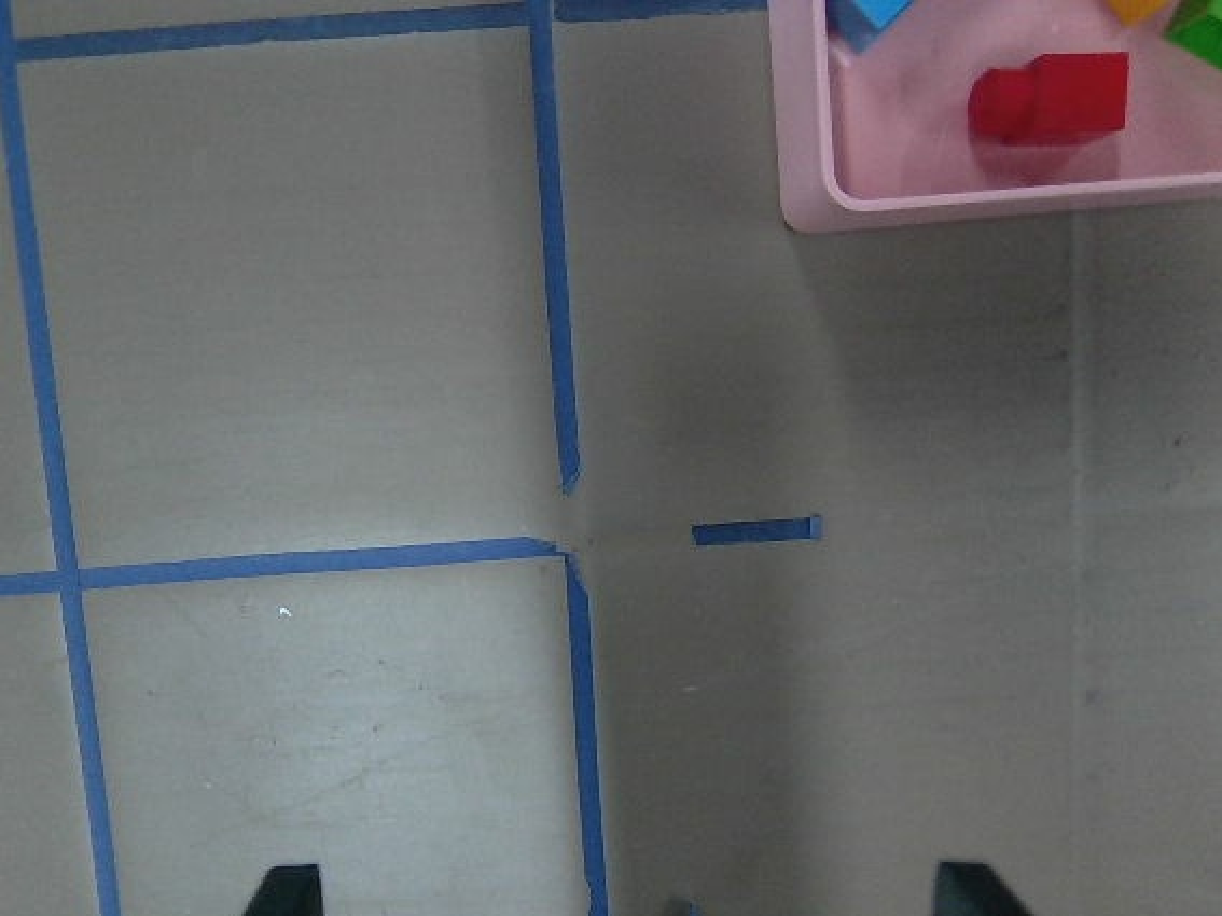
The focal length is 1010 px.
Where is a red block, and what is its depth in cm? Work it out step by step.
Location: (1065, 98)
Edge pixels: (1047, 54), (1050, 143)
Apparent size = √((1050 - 1047)² + (143 - 54)²) = 89 px
True size ≈ 3.6 cm
Depth = focal length × true size / apparent size = 1010 × 3.6 / 89 = 40.9 cm
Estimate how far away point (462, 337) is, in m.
0.469
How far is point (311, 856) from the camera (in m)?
0.506
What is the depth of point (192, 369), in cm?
47.0
